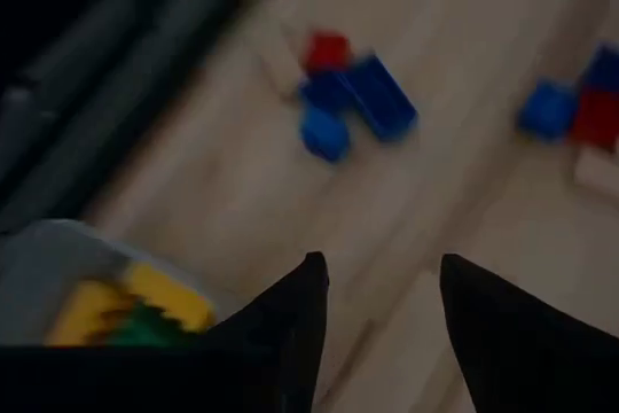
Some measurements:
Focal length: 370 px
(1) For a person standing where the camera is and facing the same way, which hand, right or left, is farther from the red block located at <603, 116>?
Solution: left
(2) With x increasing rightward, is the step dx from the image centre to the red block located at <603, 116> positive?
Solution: yes
